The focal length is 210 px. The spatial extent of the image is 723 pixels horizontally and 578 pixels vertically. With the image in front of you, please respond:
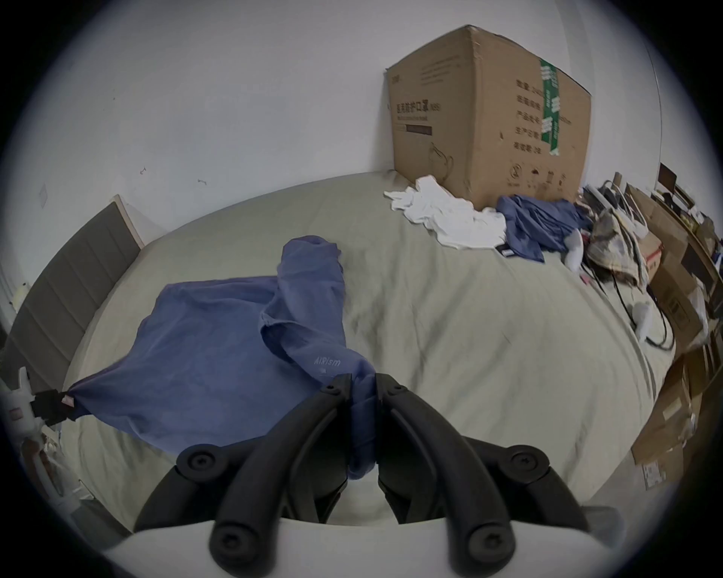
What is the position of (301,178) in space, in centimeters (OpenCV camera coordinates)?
(-27.9, -51.7, 88.2)

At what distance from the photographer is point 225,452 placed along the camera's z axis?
4.7cm

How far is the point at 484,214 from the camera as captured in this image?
40.7cm

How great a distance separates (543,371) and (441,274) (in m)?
0.222

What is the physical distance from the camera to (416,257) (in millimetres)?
385

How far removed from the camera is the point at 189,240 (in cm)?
63.7

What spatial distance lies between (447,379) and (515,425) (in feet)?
0.335

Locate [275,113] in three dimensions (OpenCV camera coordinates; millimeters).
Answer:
(-360, -745, 652)

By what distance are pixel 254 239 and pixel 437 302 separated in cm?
48.2

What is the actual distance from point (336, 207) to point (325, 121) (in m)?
0.504

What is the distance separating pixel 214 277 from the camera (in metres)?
0.417

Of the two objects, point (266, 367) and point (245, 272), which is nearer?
point (266, 367)

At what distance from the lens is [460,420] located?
0.606 ft

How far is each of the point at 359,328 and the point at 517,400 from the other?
0.738ft

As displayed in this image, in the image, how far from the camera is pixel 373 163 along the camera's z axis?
0.900 meters

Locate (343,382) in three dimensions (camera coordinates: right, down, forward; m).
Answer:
(-0.009, 0.046, 0.101)

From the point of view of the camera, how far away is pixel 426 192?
0.516 meters

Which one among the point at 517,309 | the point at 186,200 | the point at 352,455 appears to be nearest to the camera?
the point at 352,455

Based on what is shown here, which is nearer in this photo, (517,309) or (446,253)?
(517,309)

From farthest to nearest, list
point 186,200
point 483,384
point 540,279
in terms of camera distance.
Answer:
point 186,200
point 540,279
point 483,384

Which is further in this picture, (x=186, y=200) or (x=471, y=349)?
(x=186, y=200)

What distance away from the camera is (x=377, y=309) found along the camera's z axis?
30.6 centimetres

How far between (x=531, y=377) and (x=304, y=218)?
23.95 inches
